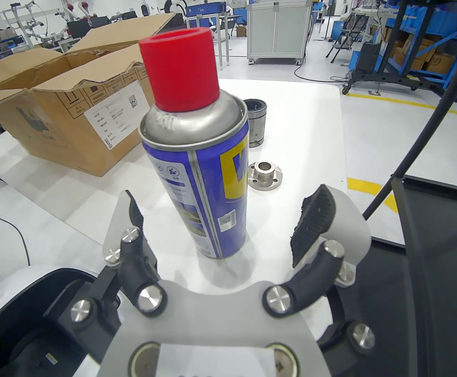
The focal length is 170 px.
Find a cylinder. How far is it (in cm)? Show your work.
Position in the image: (255, 121)
Opposite edges: (254, 98), (260, 144)
Size in pixels = √((260 − 254)² + (144 − 98)²) = 46 px
Physical size ≈ 8.0 cm
Depth = focal length × physical size / size in pixels = 170 × 8.0 / 46 = 29.6 cm
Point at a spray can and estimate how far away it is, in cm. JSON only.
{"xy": [199, 167], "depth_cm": 8.9}
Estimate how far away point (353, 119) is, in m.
1.547
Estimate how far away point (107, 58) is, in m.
0.228
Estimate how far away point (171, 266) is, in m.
0.189
